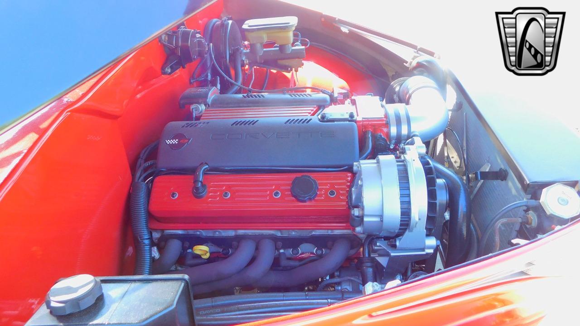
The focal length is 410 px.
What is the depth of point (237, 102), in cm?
120.7
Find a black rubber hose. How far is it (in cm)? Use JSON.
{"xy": [456, 215], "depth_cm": 89.7}
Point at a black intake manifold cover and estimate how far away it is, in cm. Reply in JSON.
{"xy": [259, 144], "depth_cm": 100.2}
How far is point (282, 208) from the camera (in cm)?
93.5
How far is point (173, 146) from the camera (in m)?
1.026
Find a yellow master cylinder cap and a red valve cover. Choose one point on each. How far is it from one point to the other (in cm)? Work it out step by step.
Yellow master cylinder cap: pixel (271, 32), depth ≈ 127.4 cm
Red valve cover: pixel (250, 203), depth ≈ 94.7 cm
Gap across the image ≈ 49.5 cm
Depth gap = 127.4 − 94.7 = 32.7 cm
Total distance = √(gap across the image² + depth gap²) = √(49.5² + 32.7²) = 59.3 cm
